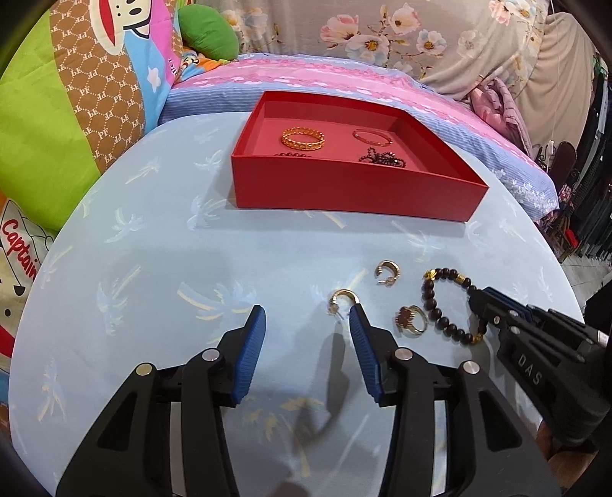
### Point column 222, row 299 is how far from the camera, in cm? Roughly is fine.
14 cm.

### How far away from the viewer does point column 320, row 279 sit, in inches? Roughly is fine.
6 in.

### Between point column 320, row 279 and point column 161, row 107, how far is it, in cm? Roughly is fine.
47 cm.

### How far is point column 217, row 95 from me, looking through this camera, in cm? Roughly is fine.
37 cm.

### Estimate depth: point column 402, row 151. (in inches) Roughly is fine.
12 in.

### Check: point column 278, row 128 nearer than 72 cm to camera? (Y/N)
Y.

